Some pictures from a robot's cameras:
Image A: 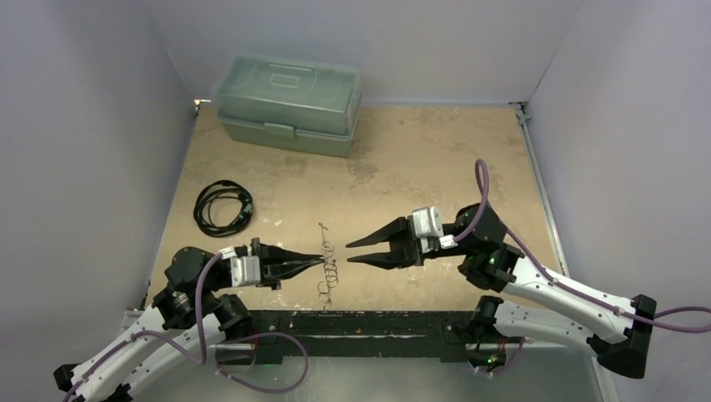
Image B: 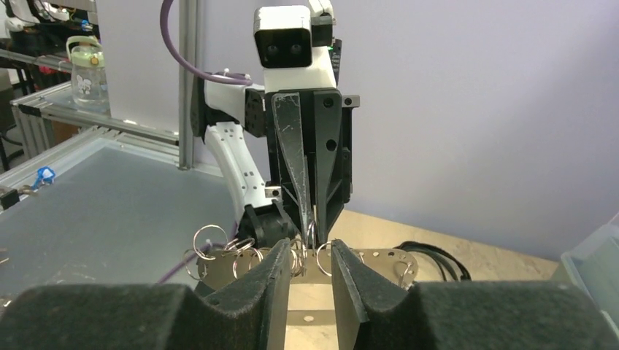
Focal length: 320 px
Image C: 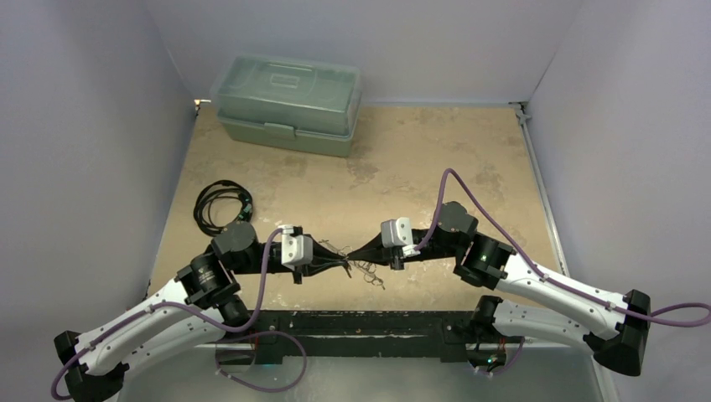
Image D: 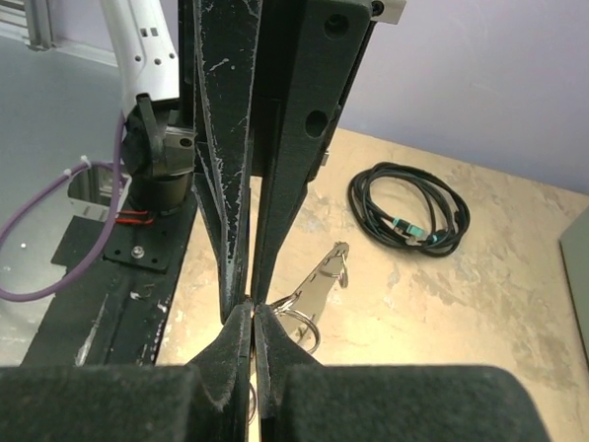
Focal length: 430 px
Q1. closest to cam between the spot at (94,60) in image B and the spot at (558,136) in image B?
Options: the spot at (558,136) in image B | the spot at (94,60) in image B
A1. the spot at (558,136) in image B

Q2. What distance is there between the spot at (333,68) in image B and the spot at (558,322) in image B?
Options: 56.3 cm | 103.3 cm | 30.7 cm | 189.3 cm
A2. 30.7 cm

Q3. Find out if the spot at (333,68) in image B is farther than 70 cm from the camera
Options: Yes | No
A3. No

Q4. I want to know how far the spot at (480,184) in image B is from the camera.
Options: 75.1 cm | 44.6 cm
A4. 75.1 cm

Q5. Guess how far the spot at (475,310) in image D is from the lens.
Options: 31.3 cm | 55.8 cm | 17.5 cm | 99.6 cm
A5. 55.8 cm

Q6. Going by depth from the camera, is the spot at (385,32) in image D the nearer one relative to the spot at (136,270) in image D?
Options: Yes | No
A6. No

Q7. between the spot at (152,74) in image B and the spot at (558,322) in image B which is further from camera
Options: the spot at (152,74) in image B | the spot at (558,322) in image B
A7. the spot at (152,74) in image B

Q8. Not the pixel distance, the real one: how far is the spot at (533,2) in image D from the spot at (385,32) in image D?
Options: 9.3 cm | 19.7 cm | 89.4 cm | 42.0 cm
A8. 19.7 cm

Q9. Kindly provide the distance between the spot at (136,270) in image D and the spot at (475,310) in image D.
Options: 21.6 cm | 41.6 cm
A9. 41.6 cm

